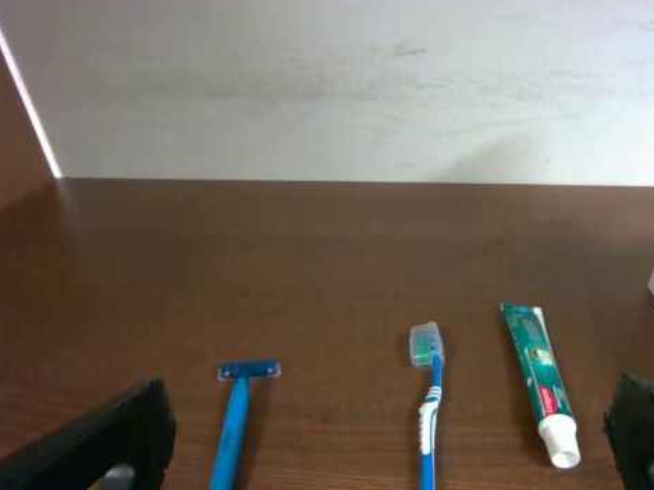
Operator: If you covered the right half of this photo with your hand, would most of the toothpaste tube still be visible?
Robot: no
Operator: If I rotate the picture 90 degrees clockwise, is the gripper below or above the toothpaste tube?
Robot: above
